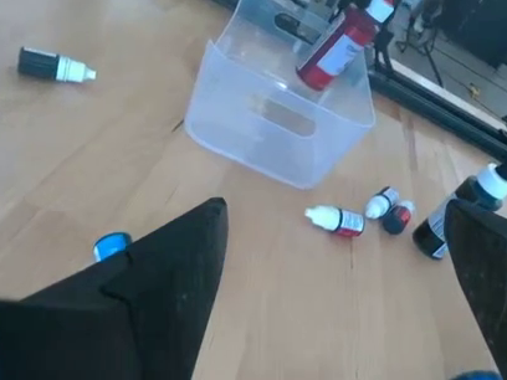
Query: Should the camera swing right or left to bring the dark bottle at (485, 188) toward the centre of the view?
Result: Right.
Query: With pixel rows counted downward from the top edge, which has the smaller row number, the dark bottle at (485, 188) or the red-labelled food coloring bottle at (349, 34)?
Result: The red-labelled food coloring bottle.
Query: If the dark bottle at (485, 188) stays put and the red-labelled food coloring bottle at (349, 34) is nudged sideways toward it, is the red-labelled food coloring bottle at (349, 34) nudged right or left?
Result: Right.
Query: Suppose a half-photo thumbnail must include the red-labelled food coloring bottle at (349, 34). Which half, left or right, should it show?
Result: Right.
